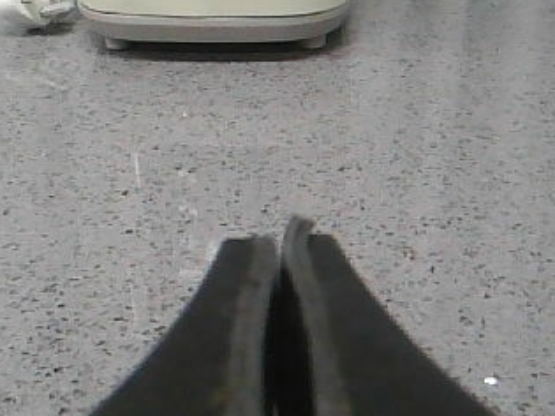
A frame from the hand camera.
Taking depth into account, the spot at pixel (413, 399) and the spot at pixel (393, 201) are 0.240 metres apart.
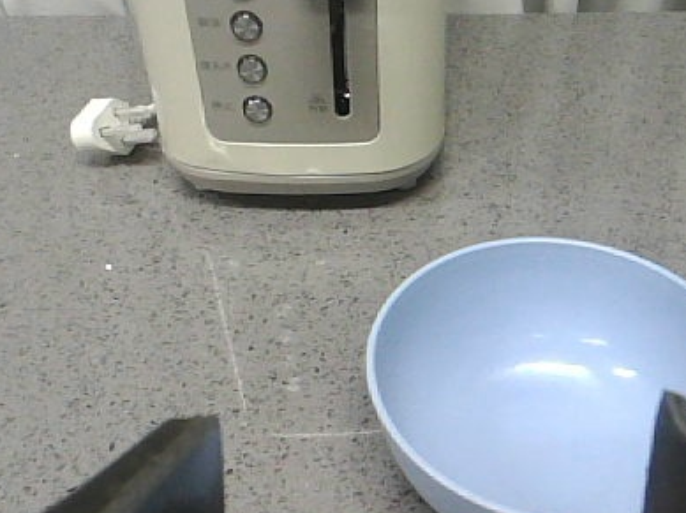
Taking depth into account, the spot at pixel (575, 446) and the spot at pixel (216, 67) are 0.232 metres apart.
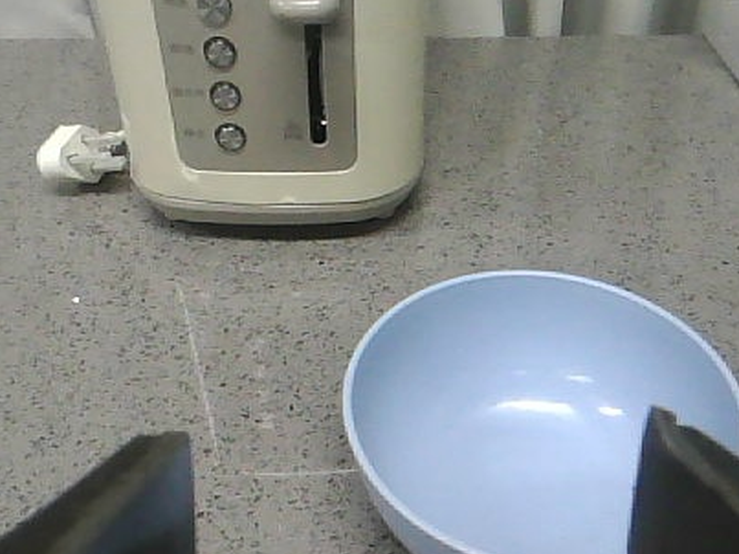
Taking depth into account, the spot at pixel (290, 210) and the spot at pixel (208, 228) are 0.055 metres apart.
